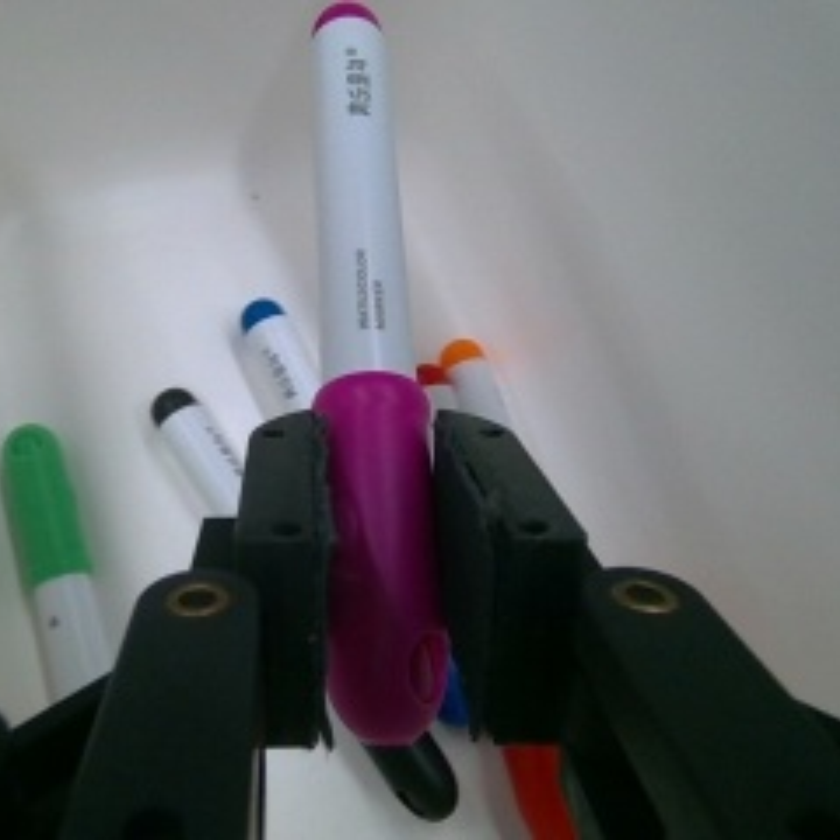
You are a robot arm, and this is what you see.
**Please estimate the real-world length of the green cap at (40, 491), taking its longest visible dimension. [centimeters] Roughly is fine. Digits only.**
4

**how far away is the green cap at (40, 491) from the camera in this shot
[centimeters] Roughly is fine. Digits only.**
20

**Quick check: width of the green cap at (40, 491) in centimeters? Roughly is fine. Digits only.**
2

